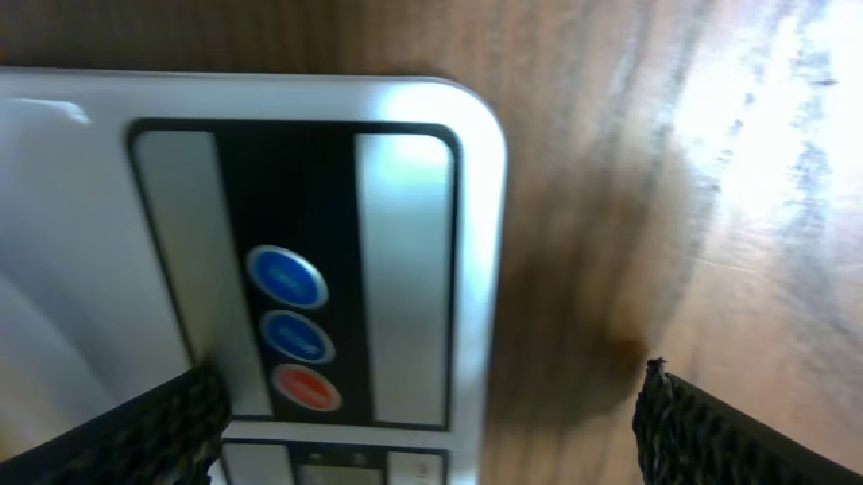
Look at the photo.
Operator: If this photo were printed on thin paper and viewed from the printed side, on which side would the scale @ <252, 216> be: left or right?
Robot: left
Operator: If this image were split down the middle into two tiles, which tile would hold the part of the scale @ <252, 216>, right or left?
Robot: left
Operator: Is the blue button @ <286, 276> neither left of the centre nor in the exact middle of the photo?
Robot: no
